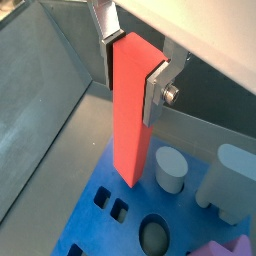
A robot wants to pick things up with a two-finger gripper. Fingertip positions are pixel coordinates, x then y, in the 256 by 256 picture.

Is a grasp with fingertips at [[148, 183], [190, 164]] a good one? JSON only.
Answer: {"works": false, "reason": "blocked"}

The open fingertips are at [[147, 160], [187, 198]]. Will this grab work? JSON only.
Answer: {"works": false, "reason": "blocked"}

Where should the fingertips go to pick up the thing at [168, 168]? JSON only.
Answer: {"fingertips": [[153, 200], [164, 142]]}

